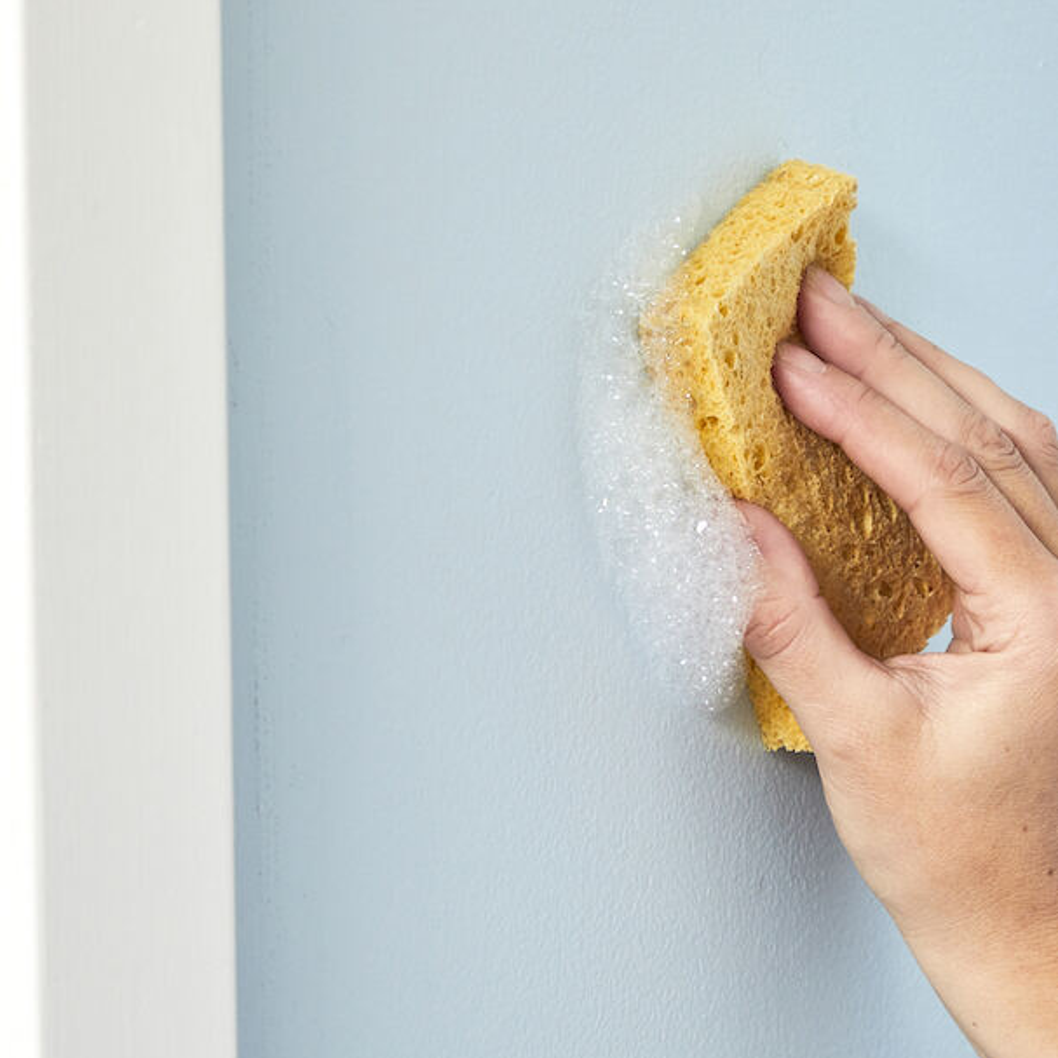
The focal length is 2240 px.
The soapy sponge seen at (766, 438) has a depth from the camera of 484 millimetres.
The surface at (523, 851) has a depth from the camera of 469 millimetres.
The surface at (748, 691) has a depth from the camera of 510 millimetres.
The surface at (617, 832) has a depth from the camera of 486 millimetres.
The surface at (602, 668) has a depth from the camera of 484 millimetres.
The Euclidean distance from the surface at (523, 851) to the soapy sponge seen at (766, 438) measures 103 millimetres.
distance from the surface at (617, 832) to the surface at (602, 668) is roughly 36 millimetres
